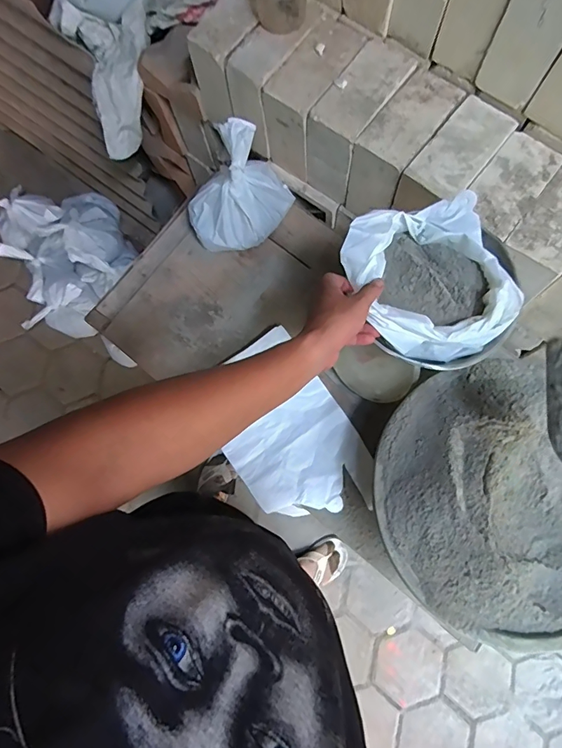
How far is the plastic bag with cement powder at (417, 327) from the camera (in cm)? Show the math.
Endpoints: (376, 210), (448, 362)
Physical size ≈ 23.7 cm
Size in the image = √((448 − 376)² + (362 − 210)²) = 168 px
Focal length ≈ 440 px
Depth = focal length × physical size / size in the image = 440 × 23.7 / 168 = 62.1 cm
